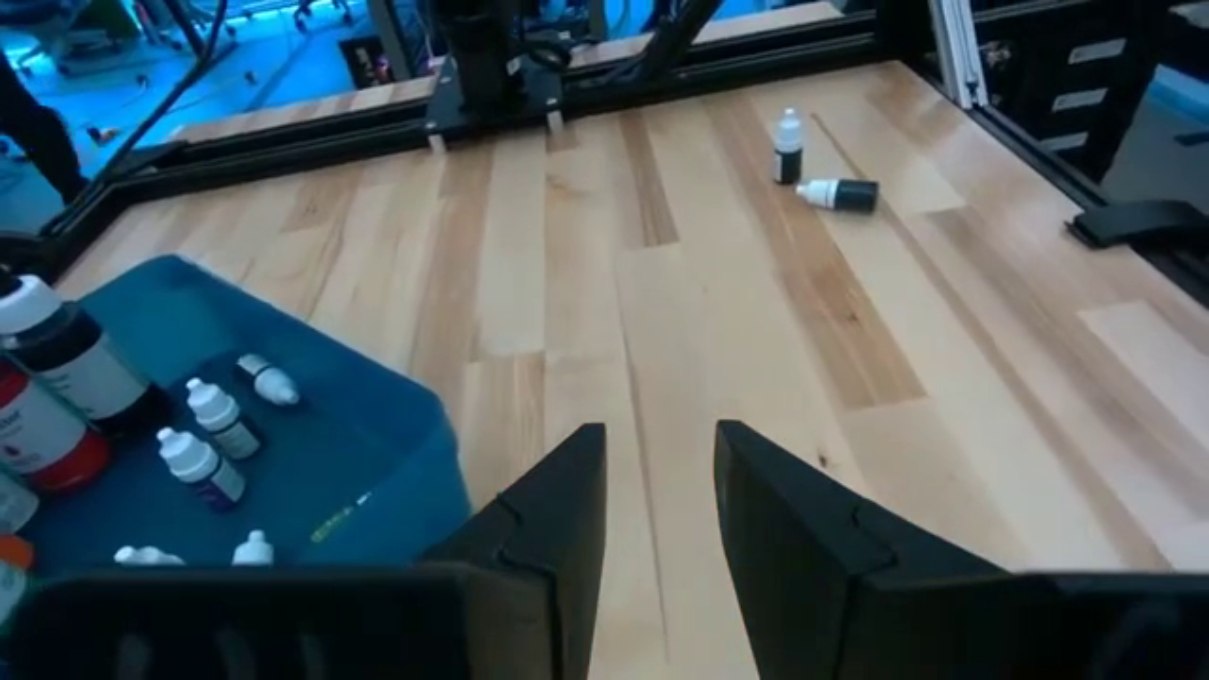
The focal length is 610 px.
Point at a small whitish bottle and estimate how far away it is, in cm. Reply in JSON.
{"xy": [216, 408], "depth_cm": 29.6}
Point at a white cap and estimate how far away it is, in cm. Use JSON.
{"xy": [31, 303], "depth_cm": 28.5}
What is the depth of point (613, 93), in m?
0.544
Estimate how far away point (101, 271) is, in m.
0.487
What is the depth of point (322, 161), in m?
0.563
